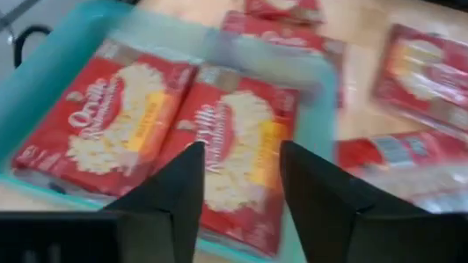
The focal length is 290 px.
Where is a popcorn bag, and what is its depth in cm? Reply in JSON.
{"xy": [89, 149], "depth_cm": 23.3}
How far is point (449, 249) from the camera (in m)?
0.037
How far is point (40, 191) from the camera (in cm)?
21.8
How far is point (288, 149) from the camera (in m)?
0.096
